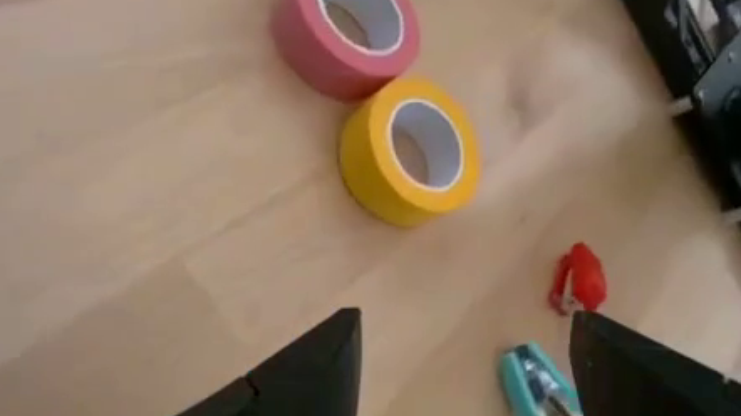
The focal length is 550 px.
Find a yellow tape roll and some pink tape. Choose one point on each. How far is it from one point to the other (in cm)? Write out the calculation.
Yellow tape roll: at (413, 108), depth ≈ 23.7 cm
Pink tape: at (346, 69), depth ≈ 22.1 cm
Offset across the image ≈ 2.9 cm
Depth offset = 23.7 - 22.1 = 1.6 cm
Straight-line distance = sqrt(offset across the image^2 + depth offset^2) = sqrt(2.9^2 + 1.6^2) = 3.3 cm
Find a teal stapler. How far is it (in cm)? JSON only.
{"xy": [544, 400], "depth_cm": 25.6}
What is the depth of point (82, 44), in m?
0.18
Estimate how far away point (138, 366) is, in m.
0.17
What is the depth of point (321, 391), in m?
0.08
